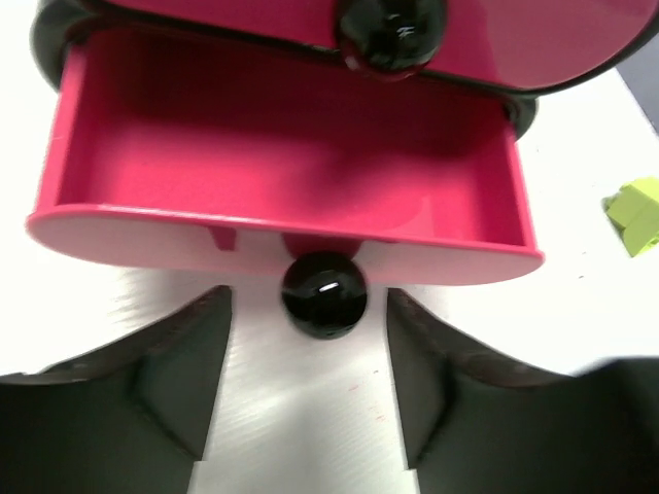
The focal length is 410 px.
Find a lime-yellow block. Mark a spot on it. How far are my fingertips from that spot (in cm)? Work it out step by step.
Where the fingertips would meet: pixel (307, 296), depth ≈ 14.9 cm
Lime-yellow block: pixel (632, 210), depth ≈ 31.7 cm
Forward = object depth − fingertip depth = 31.7 − 14.9 = 16.8 cm
Right of the fingertips ≈ 25.2 cm
Down from the fingertips ≈ -4.9 cm
Total distance = √(forward² + right² + down²) = √(16.8² + 25.2² + (-4.9)²) = 30.7 cm
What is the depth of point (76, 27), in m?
0.121
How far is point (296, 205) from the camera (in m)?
0.167
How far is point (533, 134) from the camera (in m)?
0.338
